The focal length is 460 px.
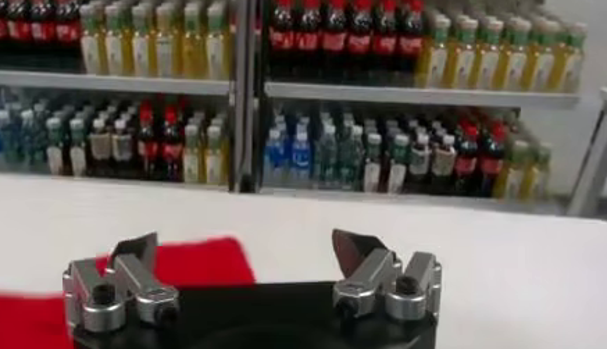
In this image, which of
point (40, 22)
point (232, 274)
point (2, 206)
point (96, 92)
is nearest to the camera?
point (232, 274)

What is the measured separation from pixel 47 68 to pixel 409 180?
1.131 metres

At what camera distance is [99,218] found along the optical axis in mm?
478

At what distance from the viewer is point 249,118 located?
1.275 m

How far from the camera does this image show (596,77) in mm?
1330

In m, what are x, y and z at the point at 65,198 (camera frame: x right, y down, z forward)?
(-0.277, 0.028, 0.510)

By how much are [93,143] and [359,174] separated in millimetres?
823

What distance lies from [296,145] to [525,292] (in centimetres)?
99.6

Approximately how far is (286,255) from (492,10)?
4.341 ft

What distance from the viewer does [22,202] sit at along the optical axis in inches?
19.52

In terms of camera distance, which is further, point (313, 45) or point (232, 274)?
point (313, 45)

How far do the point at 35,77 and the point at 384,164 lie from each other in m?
1.061

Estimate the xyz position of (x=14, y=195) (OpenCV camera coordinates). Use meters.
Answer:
(-0.340, 0.024, 0.507)

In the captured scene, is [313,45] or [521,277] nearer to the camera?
[521,277]

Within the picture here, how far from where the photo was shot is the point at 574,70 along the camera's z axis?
1351 mm

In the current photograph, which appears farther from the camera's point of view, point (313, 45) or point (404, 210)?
point (313, 45)

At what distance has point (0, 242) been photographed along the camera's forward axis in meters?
0.425

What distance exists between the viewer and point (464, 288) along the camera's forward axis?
0.435 meters

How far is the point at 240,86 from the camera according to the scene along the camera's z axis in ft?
4.032

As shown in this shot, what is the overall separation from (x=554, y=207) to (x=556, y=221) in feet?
3.283

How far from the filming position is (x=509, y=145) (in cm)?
142.8

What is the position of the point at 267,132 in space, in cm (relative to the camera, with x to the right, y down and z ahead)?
(-11.4, -12.7, 139.8)

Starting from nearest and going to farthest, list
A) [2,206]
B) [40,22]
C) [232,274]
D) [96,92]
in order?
[232,274]
[2,206]
[40,22]
[96,92]
